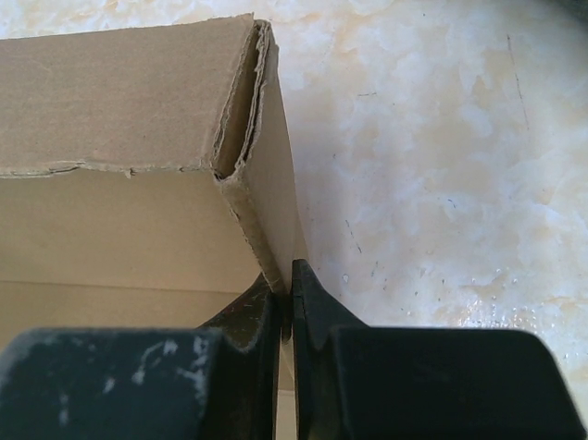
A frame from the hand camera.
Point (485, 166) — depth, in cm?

22.9 centimeters

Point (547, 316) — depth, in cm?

20.9 centimeters

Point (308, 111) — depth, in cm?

26.1 centimeters

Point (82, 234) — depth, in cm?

19.3 centimeters

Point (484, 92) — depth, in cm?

23.6 centimeters

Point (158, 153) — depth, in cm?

7.0 centimeters

